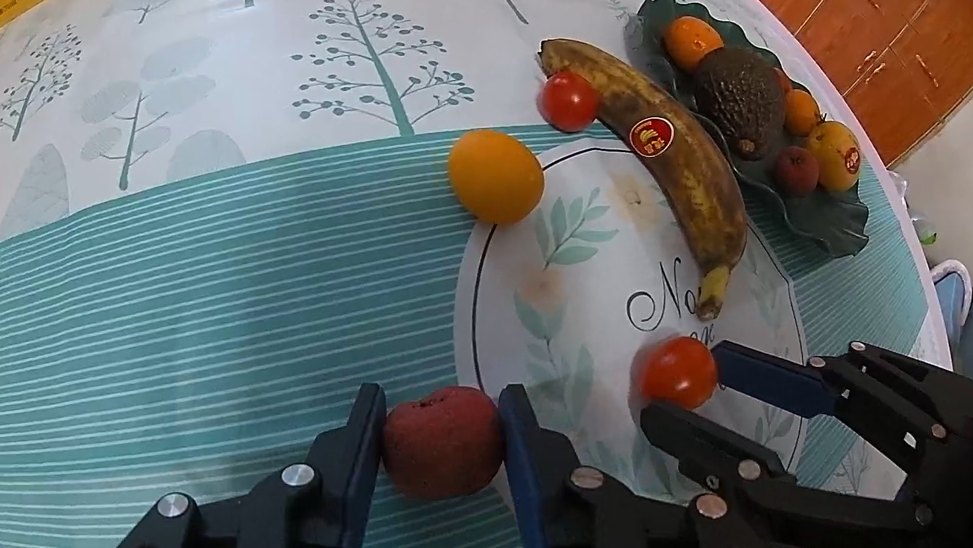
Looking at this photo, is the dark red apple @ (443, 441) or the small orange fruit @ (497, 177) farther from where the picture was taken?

The small orange fruit

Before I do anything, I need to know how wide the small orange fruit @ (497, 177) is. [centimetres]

3.6 cm

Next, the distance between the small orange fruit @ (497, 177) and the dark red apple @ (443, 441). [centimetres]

8.6 cm

